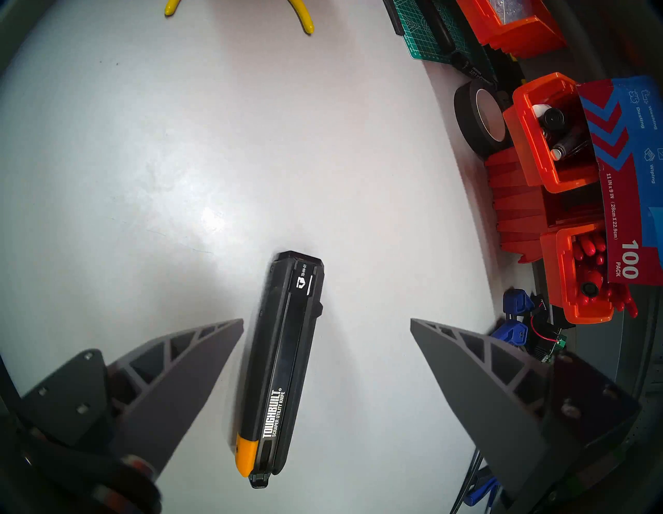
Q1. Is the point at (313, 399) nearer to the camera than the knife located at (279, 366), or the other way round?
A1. knife located at (279, 366)

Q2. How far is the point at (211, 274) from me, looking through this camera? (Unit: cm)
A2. 16.9

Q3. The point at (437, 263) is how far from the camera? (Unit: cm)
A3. 27.7

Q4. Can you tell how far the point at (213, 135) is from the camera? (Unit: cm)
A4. 17.2

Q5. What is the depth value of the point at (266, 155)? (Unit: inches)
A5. 7.5

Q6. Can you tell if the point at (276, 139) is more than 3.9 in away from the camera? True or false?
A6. True

